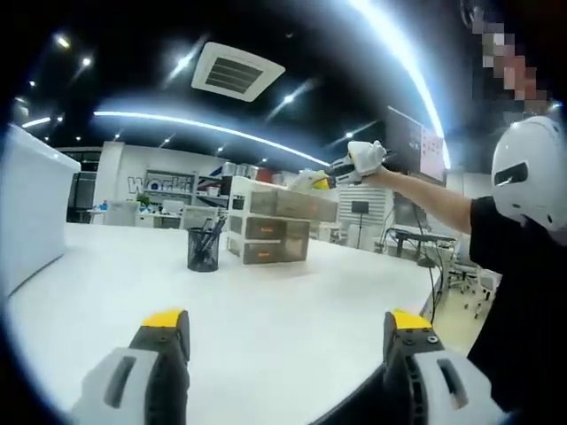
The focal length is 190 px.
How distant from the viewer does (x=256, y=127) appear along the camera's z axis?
357.6 centimetres

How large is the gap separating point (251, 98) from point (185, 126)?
2260 mm

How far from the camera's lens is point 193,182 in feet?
15.358

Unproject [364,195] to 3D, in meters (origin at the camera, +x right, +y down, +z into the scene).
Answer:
(2.315, -0.876, 5.203)

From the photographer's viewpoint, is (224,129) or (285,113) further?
(224,129)

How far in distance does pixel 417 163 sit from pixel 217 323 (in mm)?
1235

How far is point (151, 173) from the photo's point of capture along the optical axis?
396.0 cm

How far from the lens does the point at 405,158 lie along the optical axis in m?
0.874

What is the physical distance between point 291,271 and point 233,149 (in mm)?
5149

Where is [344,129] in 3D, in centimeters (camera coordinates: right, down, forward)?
(116.3, -193.1, 332.9)

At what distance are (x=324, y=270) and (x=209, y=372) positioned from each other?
46.3 centimetres

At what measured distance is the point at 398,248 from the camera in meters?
1.031

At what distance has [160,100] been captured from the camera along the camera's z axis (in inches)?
86.93

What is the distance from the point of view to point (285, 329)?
22.6cm

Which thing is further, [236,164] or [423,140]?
[236,164]

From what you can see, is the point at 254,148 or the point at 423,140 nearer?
the point at 423,140

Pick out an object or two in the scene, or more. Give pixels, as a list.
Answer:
- black mesh pen cup [204,249]

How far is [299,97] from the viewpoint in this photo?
2.494m
